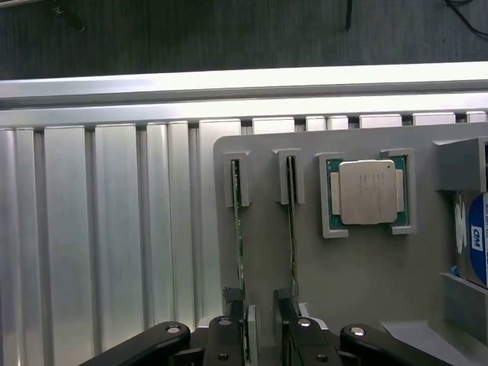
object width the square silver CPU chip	4 centimeters
